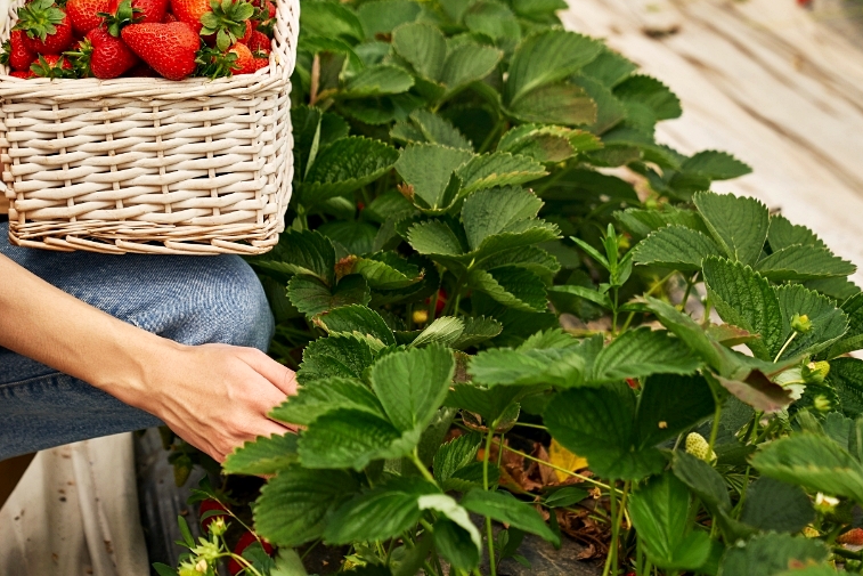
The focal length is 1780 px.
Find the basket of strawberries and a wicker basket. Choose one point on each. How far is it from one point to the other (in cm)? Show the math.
Basket of strawberries: pixel (151, 92), depth ≈ 139.7 cm
Wicker basket: pixel (151, 156), depth ≈ 141.9 cm
Offset across the image ≈ 5.1 cm
Depth offset = 141.9 − 139.7 = 2.2 cm
Total distance = √(offset across the image² + depth offset²) = √(5.1² + 2.2²) = 5.6 cm
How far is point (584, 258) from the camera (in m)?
1.883
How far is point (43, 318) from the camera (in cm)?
141.0
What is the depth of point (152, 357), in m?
1.393
